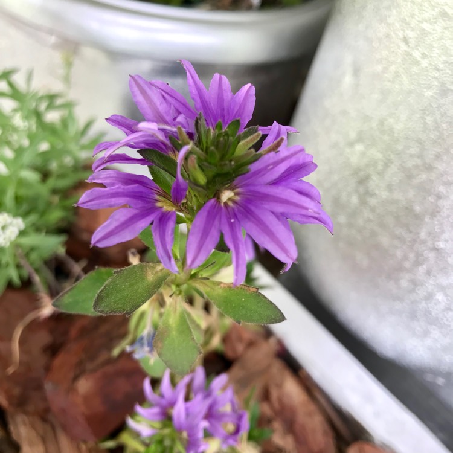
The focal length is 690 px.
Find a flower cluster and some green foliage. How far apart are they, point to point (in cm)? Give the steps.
Flower cluster: pixel (203, 176), depth: about 14.5 cm
Green foliage: pixel (240, 302), depth: about 16.4 cm
Offset in the image plane: about 3.0 cm
Depth offset = 16.4 - 14.5 = 1.9 cm
Distance = sqrt(offset in the image plane^2 + depth offset^2) = sqrt(3.0^2 + 1.9^2) = 3.6 cm
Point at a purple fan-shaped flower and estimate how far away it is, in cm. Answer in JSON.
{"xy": [260, 208], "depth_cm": 14.2}
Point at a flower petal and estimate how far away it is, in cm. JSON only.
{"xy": [279, 199], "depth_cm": 14.1}
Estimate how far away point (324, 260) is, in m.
0.254
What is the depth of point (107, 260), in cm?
27.0
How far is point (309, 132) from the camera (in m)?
0.247
